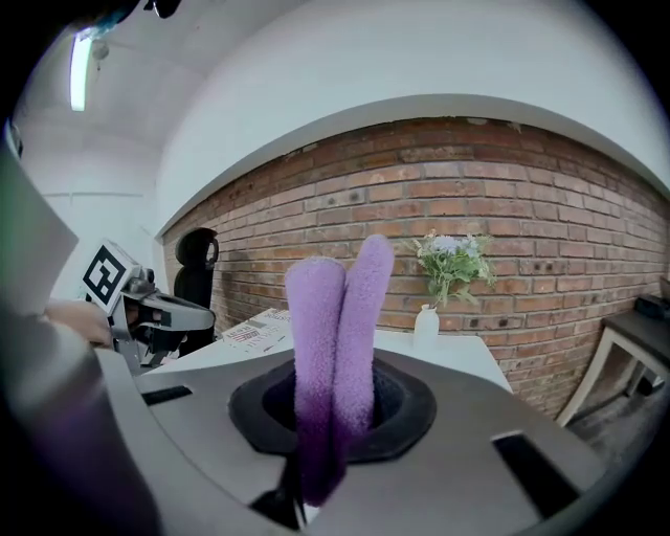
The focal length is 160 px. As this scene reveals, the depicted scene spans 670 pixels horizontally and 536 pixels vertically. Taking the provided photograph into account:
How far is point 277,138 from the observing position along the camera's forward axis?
1.437ft

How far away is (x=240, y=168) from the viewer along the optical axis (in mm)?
585

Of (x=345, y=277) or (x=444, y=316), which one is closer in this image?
(x=345, y=277)

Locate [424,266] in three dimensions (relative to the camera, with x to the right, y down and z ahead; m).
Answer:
(0.248, -0.002, 0.416)

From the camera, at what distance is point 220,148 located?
580 millimetres

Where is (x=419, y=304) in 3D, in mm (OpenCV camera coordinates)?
(259, 117, 460)

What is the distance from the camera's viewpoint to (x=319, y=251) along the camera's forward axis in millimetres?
580

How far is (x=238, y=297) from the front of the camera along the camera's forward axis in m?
0.835

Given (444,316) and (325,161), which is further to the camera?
(325,161)

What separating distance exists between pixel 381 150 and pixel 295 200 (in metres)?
0.370

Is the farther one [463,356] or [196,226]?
[196,226]

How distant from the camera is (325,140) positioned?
0.513m

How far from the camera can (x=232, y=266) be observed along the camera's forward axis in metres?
0.822

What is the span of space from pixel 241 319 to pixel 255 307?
0.205m

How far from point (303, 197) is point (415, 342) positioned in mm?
626

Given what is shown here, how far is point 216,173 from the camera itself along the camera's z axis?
605 millimetres

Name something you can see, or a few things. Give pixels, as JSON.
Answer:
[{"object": "cloth", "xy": [335, 324]}]

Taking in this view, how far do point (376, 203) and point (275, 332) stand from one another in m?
0.519
